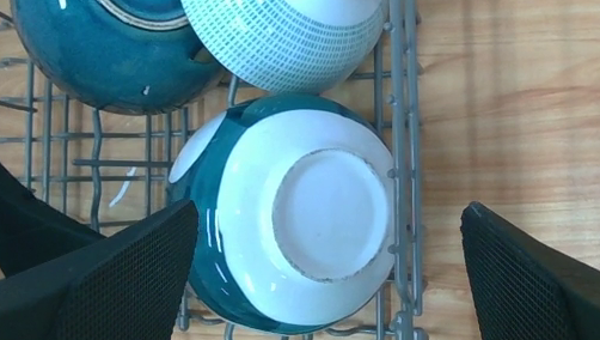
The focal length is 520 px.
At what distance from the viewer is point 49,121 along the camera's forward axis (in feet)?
1.27

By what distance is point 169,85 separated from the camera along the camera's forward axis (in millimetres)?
268

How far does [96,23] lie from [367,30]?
12.4 centimetres

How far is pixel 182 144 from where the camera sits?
1.136 ft

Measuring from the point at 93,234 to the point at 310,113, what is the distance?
0.12 m

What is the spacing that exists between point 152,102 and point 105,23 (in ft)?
0.17

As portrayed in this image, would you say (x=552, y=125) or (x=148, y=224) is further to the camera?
(x=552, y=125)

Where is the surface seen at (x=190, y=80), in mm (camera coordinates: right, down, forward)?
(-56, -47, 273)

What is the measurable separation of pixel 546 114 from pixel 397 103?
11.1 cm

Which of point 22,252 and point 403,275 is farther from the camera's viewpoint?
point 22,252

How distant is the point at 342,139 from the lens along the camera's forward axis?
22.0 cm

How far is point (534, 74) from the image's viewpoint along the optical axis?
0.26 meters

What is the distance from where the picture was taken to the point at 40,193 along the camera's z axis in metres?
0.39

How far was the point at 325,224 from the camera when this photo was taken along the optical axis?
20.9 cm

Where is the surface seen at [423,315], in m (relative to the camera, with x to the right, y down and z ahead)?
(0.069, 0.080, 0.282)

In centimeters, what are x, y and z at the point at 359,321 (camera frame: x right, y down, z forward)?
(3.5, 8.6, 29.6)

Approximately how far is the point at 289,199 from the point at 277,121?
0.03 m

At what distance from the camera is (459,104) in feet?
0.91

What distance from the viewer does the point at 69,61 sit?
253 millimetres

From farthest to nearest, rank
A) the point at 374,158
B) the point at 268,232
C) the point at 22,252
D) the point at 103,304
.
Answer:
the point at 22,252
the point at 374,158
the point at 268,232
the point at 103,304

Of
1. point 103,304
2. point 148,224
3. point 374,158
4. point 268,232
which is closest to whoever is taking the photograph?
point 103,304

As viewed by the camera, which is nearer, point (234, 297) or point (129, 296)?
point (129, 296)

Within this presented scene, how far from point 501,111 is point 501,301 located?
181mm
